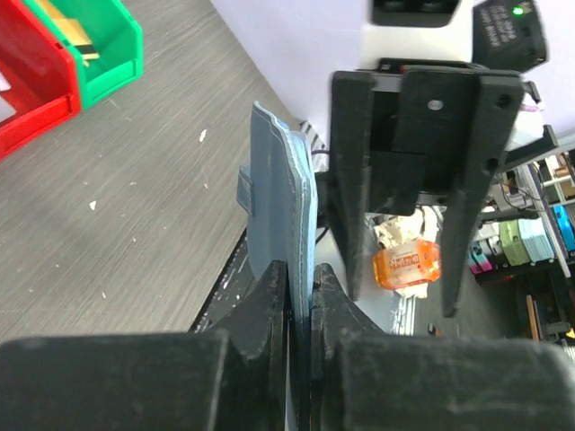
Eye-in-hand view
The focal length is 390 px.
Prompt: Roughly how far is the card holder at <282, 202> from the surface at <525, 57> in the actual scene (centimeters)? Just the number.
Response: 21.6

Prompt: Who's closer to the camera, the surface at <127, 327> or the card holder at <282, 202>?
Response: card holder at <282, 202>

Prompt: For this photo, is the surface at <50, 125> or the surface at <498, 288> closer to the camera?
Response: surface at <50, 125>

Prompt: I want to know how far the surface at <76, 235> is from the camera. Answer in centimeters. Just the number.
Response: 43.7

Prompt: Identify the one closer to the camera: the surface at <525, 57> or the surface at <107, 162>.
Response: surface at <525, 57>

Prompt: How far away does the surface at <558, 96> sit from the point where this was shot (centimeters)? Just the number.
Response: 72.8

